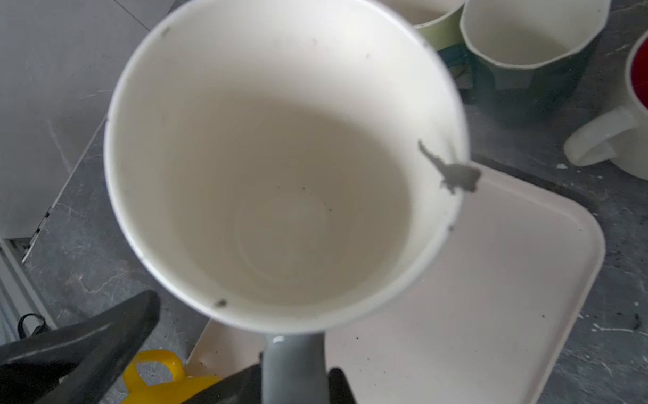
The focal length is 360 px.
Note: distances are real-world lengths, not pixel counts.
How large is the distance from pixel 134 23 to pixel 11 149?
293mm

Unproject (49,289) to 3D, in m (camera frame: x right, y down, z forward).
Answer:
(-0.410, 0.122, 0.517)

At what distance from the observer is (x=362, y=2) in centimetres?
8.5

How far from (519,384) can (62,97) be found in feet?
2.396

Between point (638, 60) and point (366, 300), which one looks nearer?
point (366, 300)

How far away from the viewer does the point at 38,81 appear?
1.788 feet

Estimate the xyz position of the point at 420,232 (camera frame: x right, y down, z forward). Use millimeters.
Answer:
(21, 6, 83)

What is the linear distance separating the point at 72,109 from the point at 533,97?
2.278 ft

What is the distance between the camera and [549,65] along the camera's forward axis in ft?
0.744

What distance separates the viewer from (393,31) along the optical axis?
0.086 metres

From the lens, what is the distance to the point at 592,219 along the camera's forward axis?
0.281 metres

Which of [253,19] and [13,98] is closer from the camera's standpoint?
[253,19]

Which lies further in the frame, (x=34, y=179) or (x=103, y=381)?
(x=34, y=179)

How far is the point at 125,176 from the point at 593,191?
1.112 feet

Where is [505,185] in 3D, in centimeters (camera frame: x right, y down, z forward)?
(15.3, -1.4, 31.8)

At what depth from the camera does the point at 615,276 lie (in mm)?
280

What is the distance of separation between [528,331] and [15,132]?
2.424ft

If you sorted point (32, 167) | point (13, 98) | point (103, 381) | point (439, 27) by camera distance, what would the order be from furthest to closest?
point (32, 167) → point (13, 98) → point (439, 27) → point (103, 381)

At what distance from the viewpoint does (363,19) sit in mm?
87

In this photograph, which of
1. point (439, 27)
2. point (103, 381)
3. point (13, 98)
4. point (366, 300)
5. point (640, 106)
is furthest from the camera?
point (13, 98)

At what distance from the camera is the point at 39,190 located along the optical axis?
0.614 metres

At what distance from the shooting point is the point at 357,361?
0.329 metres
